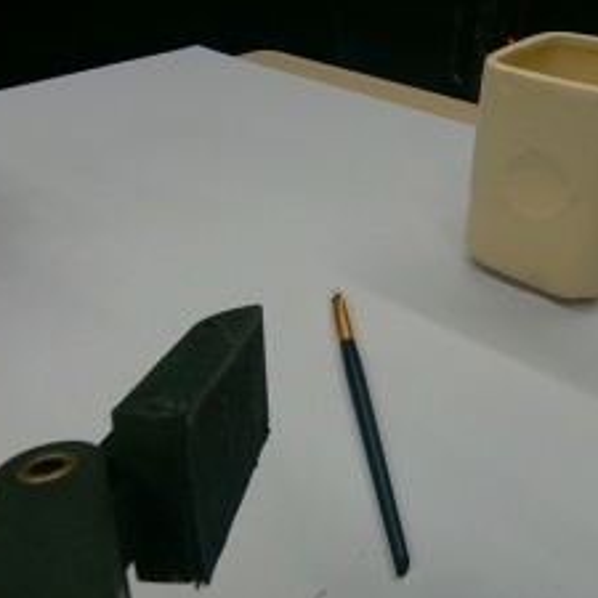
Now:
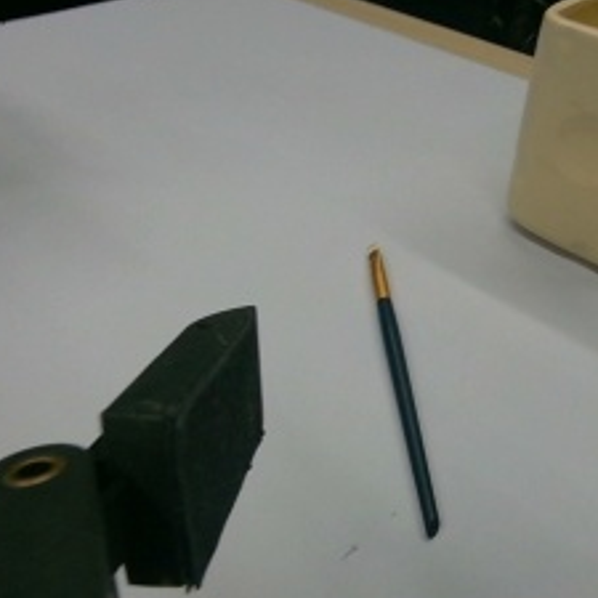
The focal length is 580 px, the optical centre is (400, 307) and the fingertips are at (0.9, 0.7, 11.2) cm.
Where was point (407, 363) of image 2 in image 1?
[373, 403]
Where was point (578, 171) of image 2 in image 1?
[528, 206]
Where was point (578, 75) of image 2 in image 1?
[519, 115]
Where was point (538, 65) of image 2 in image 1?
[482, 109]
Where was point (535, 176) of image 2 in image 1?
[489, 214]
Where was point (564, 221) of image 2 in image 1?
[521, 256]
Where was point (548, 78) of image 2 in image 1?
[492, 119]
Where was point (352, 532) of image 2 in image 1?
[320, 577]
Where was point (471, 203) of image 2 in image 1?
[431, 245]
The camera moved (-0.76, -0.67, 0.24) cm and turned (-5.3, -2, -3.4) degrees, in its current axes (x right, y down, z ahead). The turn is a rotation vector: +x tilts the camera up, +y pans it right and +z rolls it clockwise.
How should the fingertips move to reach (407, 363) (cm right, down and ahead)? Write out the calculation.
Same point in image 1: (373, 403)
Lens distortion: small
Corrected for the turn = (373, 403) rotated by (5.3, 2, 3.4) degrees = (389, 347)
Parallax in x = 389 − 407 = -18 px
Pixels from centre = 389 − 400 = -11 px
Depth = (focal length × move right − pixels from centre × move ahead) / parallax = (580 × (-0.76) − (-11) × 0.24) / (-18) = (-440.8 − (-2.64)) / (-18) = -438.16 / (-18) = 24.3 cm
Right of the camera = (x − centre x) × depth / focal length = (407 − 400) × 24.3 / 580 = 0.3 cm
Down from the camera = (y − centre y) × depth / focal length = (363 − 307) × 24.3 / 580 = 2.3 cm
Offset = (right, down, depth) − fingertips = (0.3, 2.3, 24.3) − (0.9, 0.7, 11.2) = (-0.6, 1.6, 13.1) cm
Is that point where the fingertips would close? no
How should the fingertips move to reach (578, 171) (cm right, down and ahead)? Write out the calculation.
Same point in image 1: (528, 206)
Lens distortion: small
Corrected for the turn = (528, 206) rotated by (5.3, 2, 3.4) degrees = (560, 157)
Parallax in x = 560 − 578 = -18 px
Pixels from centre = 560 − 400 = 160 px
Depth = (focal length × move right − pixels from centre × move ahead) / parallax = (580 × (-0.76) − 160 × 0.24) / (-18) = (-440.8 − 38.4) / (-18) = -479.2 / (-18) = 26.6 cm
Right of the camera = (x − centre x) × depth / focal length = (578 − 400) × 26.6 / 580 = 8.2 cm
Down from the camera = (y − centre y) × depth / focal length = (171 − 307) × 26.6 / 580 = -6.2 cm
Offset = (right, down, depth) − fingertips = (8.2, -6.2, 26.6) − (0.9, 0.7, 11.2) = (7.3, -6.9, 15.4) cm
Is that point where the fingertips would close? no
